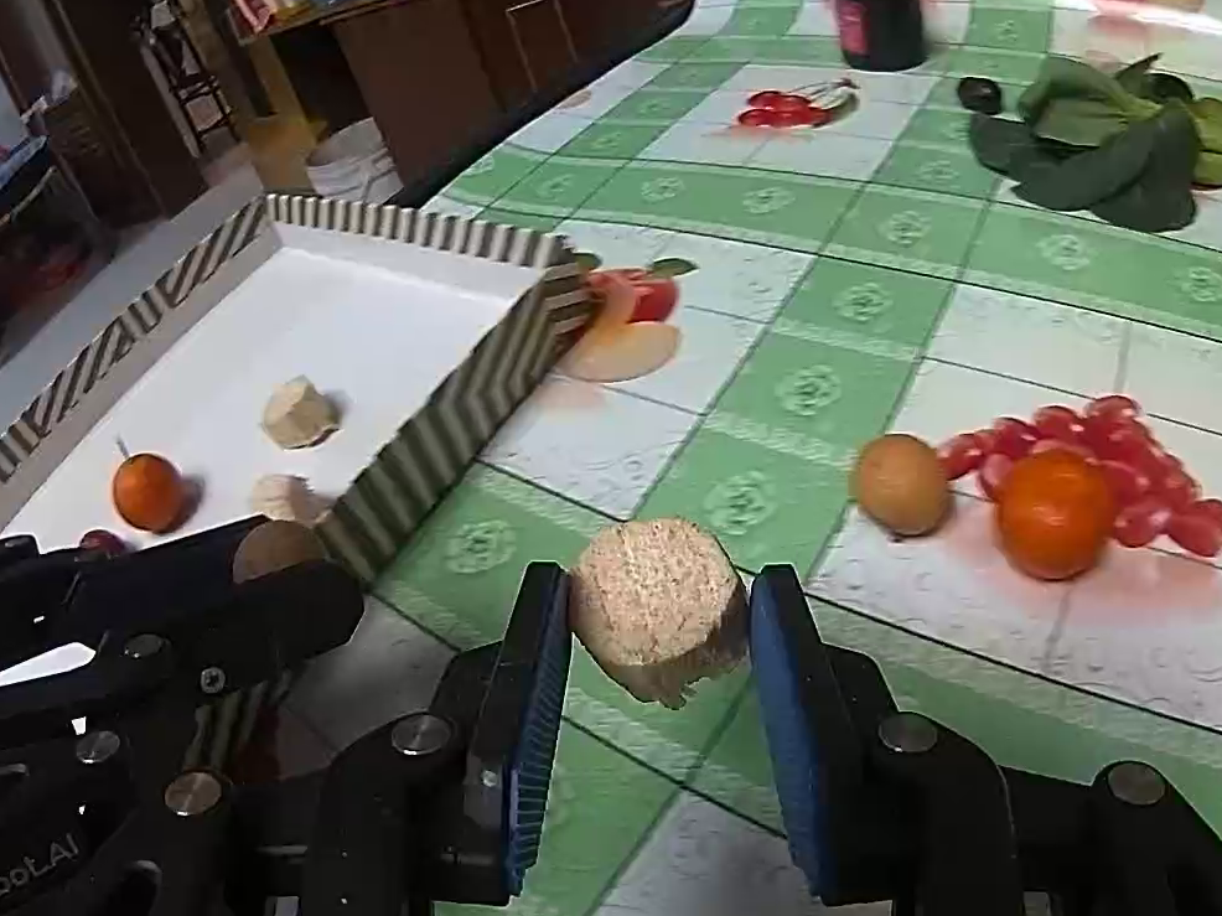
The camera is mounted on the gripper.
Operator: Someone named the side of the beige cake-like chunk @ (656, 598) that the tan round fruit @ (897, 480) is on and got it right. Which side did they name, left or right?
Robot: Right.
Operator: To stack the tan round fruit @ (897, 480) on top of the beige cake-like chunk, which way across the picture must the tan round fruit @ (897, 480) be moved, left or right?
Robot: Left.
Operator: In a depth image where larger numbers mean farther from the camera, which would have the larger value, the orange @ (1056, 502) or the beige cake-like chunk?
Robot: The orange.
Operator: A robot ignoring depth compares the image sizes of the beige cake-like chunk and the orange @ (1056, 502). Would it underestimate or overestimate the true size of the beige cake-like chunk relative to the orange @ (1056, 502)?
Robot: Overestimate.
